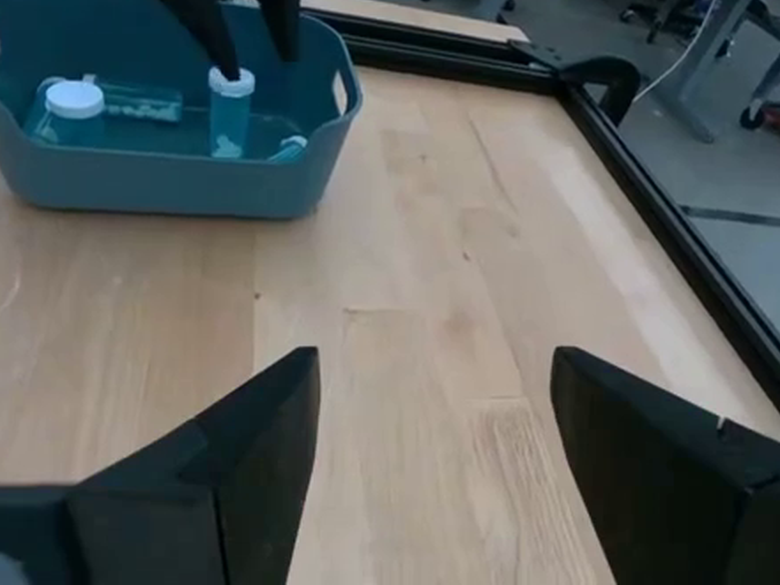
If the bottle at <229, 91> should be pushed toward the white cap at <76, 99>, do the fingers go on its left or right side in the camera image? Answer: right
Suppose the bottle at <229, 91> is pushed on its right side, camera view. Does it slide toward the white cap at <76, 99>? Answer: yes
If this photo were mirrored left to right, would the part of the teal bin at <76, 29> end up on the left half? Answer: no
